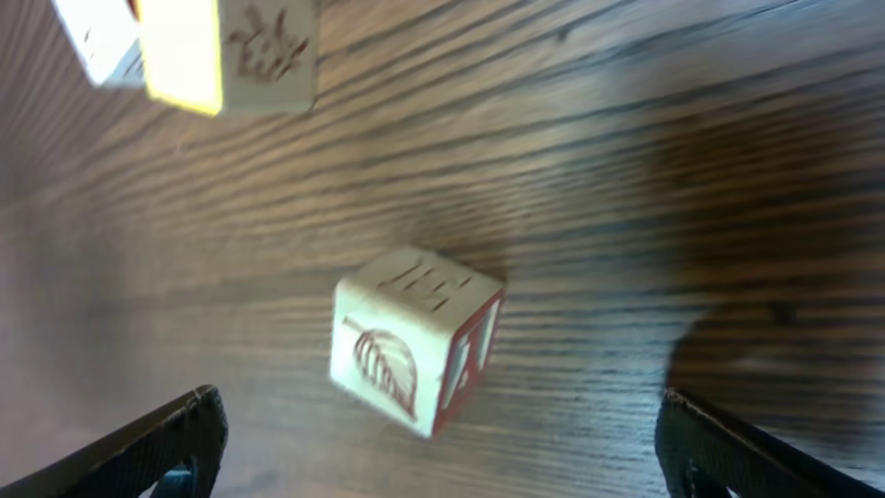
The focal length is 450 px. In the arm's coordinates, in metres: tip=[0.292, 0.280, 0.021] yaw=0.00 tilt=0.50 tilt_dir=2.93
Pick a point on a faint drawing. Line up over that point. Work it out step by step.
Faint drawing: pixel (271, 50)
Spot straight below the gripper: (438, 410)
Gap right in the picture ≈ -0.055 m
Gap up in the picture ≈ 0.074 m
Picture right, in the arm's axes = (cos(yaw), sin(yaw)) = (cos(0.00), sin(0.00)) = (1.000, 0.000)
Picture up, in the arm's axes = (-sin(yaw), cos(yaw)) = (0.000, 1.000)
Move = gap right × picture right + gap up × picture up = -0.055 × (1.000, 0.000) + 0.074 × (0.000, 1.000) = (-0.055, 0.074) m
New position = tip + move = (0.292, 0.280) + (-0.055, 0.074) = (0.237, 0.354) m
Distance to move = √((-0.055)² + 0.074²) = 0.092 m
Lined up before the move (within 0.02 m)? 0.092 ≥ 0.02, so no
